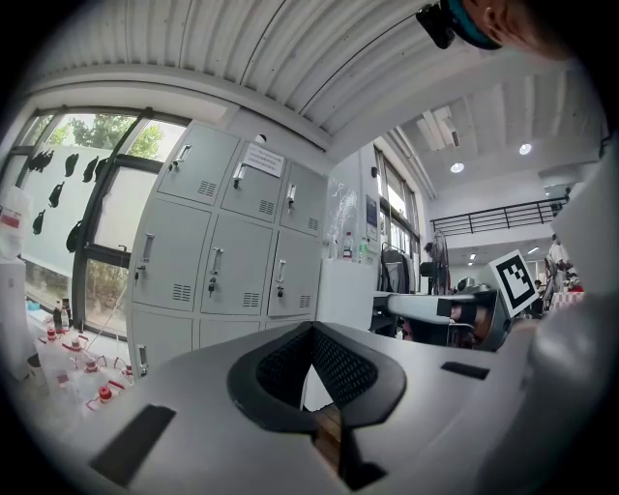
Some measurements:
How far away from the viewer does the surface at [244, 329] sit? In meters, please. 0.57
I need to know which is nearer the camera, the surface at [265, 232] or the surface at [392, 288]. surface at [265, 232]
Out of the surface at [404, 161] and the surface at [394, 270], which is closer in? surface at [394, 270]
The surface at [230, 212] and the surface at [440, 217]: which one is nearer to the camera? surface at [230, 212]
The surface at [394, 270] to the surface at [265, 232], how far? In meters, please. 2.03
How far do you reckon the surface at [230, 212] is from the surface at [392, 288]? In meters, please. 2.25
